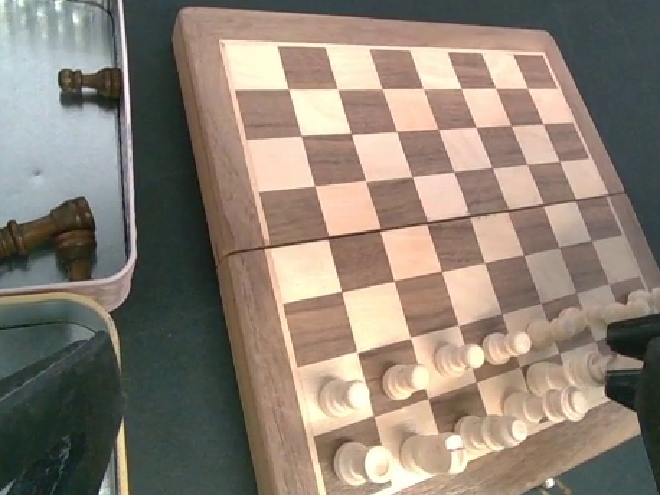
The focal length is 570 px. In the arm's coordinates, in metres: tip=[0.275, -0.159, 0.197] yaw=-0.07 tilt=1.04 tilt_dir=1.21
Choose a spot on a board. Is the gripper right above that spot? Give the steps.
Board: at (409, 183)
Going straight down, the gripper lands at: (192, 449)
Error right in the image: about 0.093 m
Error up in the image: about 0.141 m
Image right, in the arm's axes = (cos(yaw), sin(yaw)) = (cos(-0.07), sin(-0.07)) = (0.998, -0.070)
Image up, in the arm's axes = (-sin(yaw), cos(yaw)) = (0.070, 0.998)
Move = error right * image right + error up * image up = 0.093 * (0.998, -0.070) + 0.141 * (0.070, 0.998) = (0.103, 0.134) m
Target = tip + move = (0.275, -0.159) + (0.103, 0.134) = (0.378, -0.025) m
Length of the move = sqrt(0.103^2 + 0.134^2) = 0.169 m
Lined up (within 0.02 m)? 0.169 >= 0.02, so no
